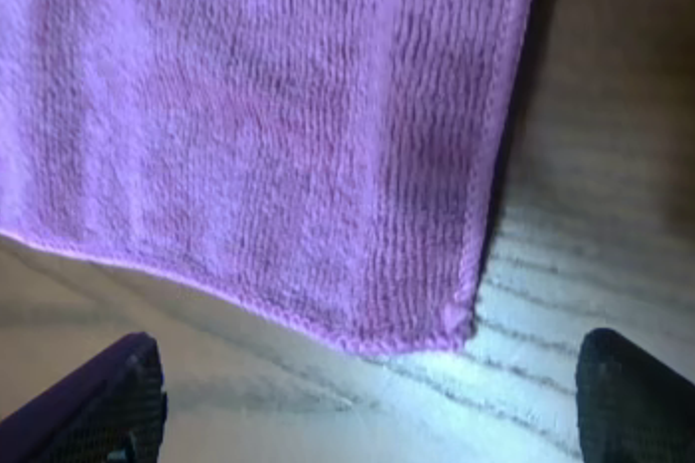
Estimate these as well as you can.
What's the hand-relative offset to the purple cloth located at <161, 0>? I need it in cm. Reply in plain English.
The fingertips need to go 5.3 cm left, 3.6 cm up and 9.8 cm forward.
